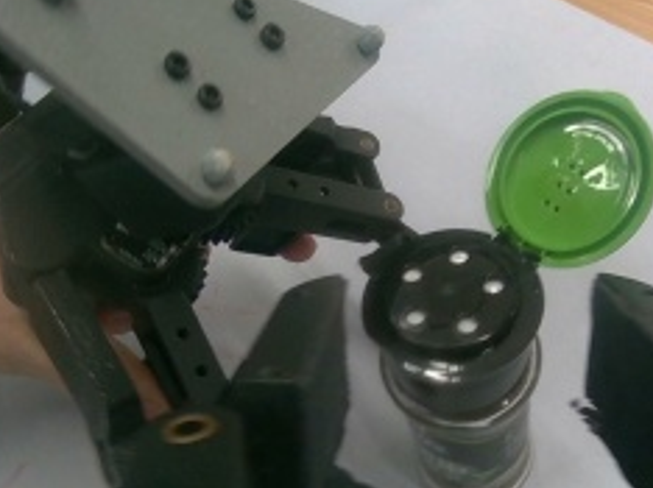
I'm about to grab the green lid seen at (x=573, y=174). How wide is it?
3.9 centimeters
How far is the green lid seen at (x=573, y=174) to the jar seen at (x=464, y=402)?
5.9 centimeters
